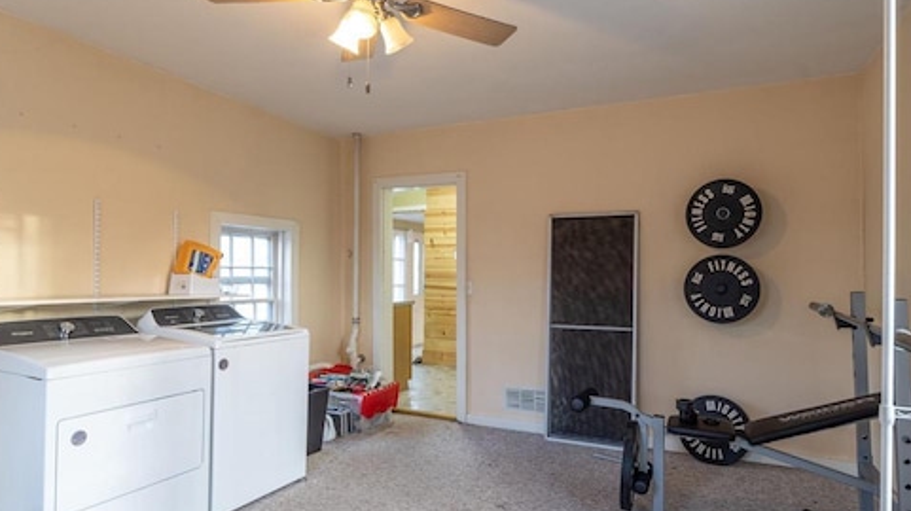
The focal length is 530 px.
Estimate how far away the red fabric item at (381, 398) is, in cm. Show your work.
Opposite edges: (358, 409), (399, 394)
Physical size ≈ 34.6 cm
Size in pixels = sqrt((399 - 358)^2 + (409 - 394)^2) = 44 px
Distance = focal length * physical size / size in pixels = 530 * 34.6 / 44 = 416.8 cm
